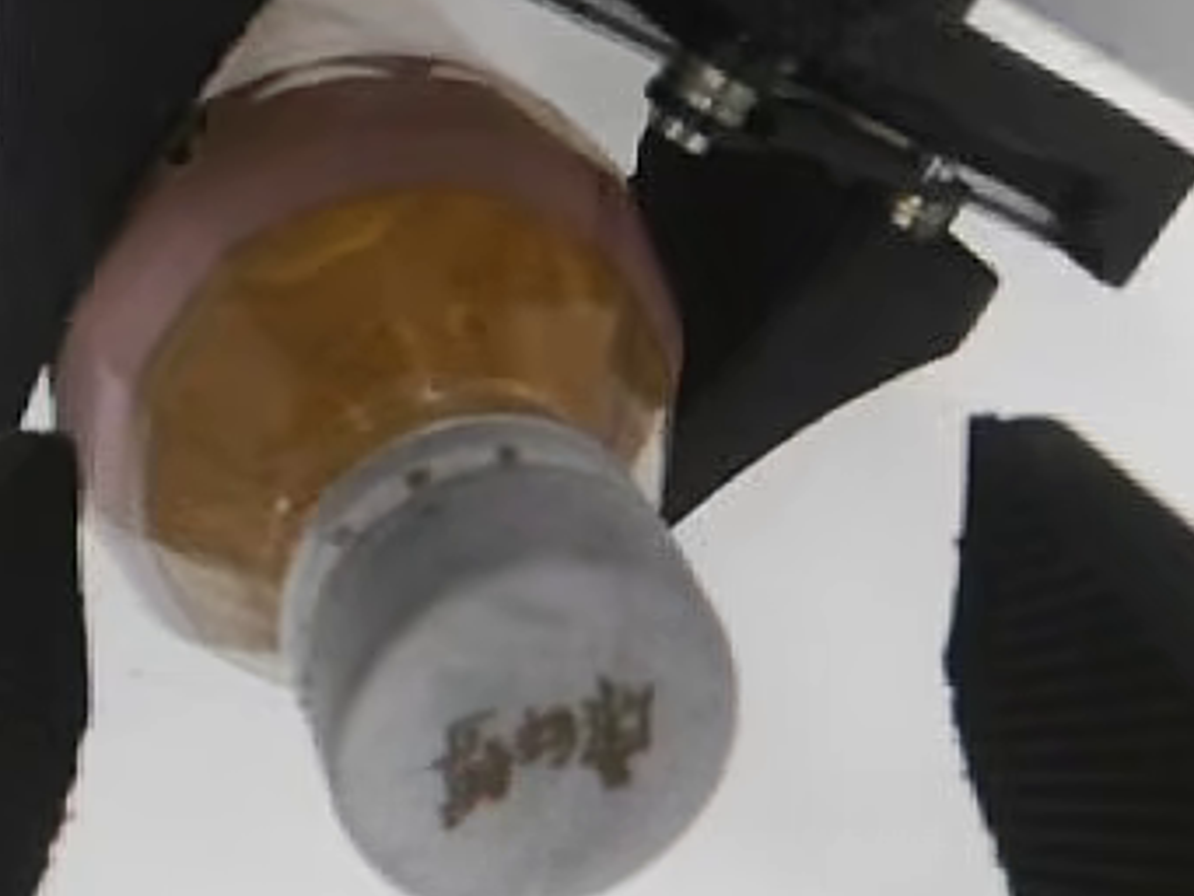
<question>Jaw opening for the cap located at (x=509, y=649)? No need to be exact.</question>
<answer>3 cm</answer>
